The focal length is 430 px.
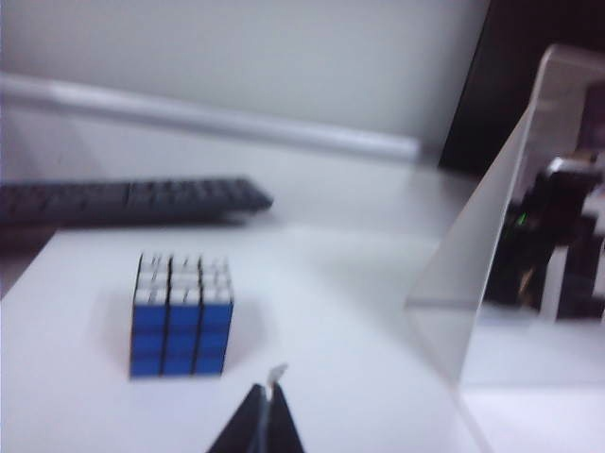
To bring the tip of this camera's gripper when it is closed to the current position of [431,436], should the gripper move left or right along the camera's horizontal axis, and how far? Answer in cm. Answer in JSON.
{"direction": "right", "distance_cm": 8.5}

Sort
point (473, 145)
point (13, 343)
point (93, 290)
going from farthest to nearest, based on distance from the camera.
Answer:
point (473, 145) → point (93, 290) → point (13, 343)

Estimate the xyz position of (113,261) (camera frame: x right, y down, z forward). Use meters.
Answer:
(-0.174, 0.030, 0.382)

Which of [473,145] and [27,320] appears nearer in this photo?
[27,320]

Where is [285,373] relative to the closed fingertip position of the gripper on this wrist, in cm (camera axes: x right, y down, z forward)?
(-0.8, 6.3, 20.1)

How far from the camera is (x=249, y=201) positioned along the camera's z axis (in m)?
0.47

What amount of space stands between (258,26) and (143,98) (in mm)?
177

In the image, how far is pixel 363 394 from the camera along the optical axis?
29.2 cm

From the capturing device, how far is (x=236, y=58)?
57.2cm

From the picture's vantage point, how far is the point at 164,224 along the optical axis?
47.1 cm

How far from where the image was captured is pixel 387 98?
624mm

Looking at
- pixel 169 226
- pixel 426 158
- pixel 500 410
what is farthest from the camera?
pixel 426 158

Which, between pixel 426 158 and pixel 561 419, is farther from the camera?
pixel 426 158

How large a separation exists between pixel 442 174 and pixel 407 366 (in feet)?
1.26

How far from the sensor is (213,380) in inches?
10.91

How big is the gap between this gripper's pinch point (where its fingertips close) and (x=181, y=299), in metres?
0.18

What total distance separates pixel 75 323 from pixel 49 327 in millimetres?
15

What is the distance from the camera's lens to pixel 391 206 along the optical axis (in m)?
0.65

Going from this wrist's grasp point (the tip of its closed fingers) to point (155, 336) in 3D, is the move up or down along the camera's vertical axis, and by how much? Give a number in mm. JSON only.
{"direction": "down", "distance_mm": 28}

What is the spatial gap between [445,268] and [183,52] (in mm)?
430

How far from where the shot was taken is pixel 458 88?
0.63 meters

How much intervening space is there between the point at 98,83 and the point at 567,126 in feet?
1.75

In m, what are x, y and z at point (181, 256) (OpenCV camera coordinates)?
(-0.125, 0.028, 0.414)

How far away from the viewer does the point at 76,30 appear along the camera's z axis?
0.53m

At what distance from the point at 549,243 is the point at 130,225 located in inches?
15.35

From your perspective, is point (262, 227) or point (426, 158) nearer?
point (262, 227)

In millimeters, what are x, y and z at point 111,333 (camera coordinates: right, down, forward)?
(-138, 73, 298)
